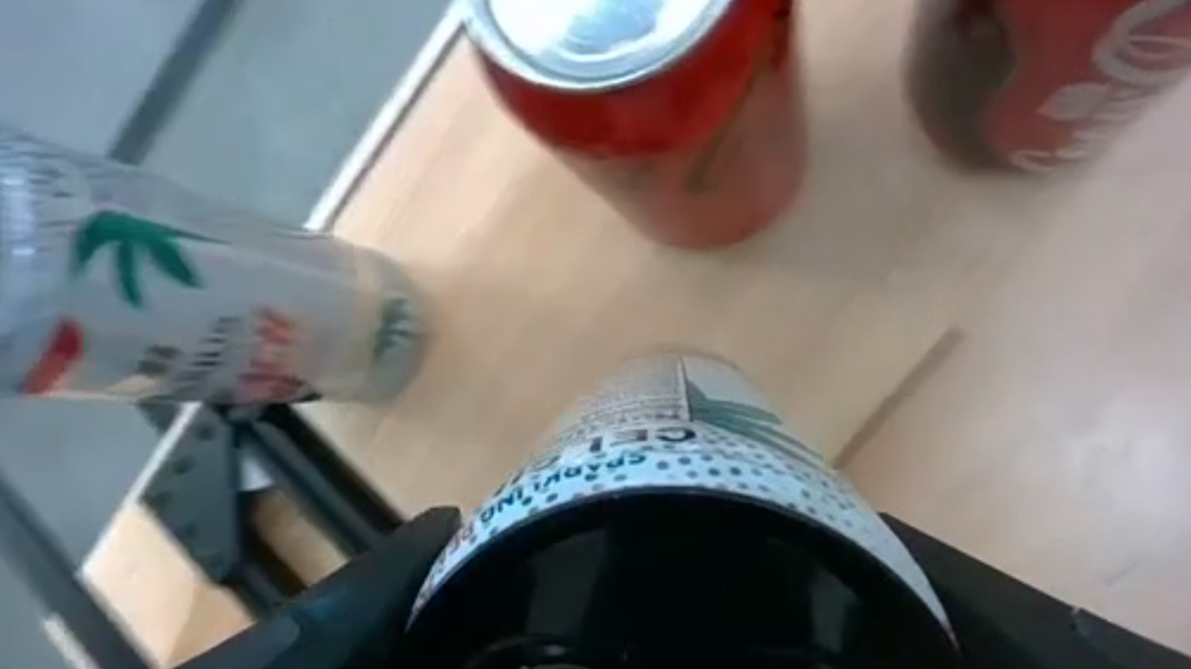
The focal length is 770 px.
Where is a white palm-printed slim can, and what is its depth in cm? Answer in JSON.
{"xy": [36, 274], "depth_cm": 14.1}
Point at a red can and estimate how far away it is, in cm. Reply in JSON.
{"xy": [641, 62], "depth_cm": 13.0}
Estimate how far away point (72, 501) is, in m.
1.536
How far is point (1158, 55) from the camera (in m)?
0.139
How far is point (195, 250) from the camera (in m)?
0.175
